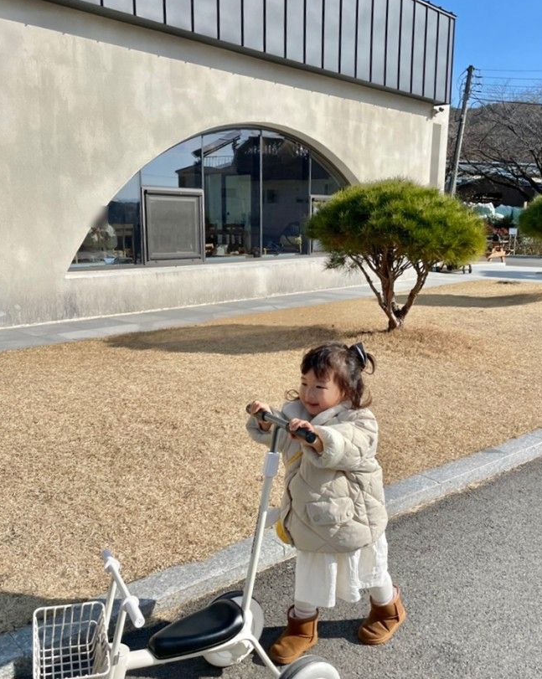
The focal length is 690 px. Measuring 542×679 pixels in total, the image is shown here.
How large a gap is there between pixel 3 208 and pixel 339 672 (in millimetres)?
9185

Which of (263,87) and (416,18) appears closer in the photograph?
(263,87)

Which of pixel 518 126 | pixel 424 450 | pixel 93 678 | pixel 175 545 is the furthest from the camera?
pixel 518 126

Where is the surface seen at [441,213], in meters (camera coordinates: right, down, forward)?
(2.09, -1.55, 8.55)

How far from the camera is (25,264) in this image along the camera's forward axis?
1067 centimetres

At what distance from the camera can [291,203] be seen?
53.4ft

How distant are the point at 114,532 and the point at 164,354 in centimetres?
448

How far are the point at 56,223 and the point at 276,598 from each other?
351 inches

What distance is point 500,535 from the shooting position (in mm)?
4088

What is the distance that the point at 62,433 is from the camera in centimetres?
516

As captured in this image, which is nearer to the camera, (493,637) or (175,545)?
(493,637)

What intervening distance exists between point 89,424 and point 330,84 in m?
12.4

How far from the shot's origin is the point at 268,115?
14.4 metres

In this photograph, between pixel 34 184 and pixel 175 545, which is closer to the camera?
pixel 175 545

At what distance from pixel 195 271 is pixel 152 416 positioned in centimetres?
809

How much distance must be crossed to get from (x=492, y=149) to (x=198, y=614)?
42.9m

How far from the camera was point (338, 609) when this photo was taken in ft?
10.8

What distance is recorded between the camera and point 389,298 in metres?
9.33

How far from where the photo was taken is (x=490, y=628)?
3.13 meters

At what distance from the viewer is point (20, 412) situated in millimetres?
5647

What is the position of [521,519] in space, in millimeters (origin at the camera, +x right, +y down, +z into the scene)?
(1572, 1131, 4316)

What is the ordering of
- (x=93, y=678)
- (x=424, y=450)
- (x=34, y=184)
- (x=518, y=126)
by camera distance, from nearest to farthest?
(x=93, y=678), (x=424, y=450), (x=34, y=184), (x=518, y=126)

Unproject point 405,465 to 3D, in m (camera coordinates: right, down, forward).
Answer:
(0.97, 0.91, 4.99)
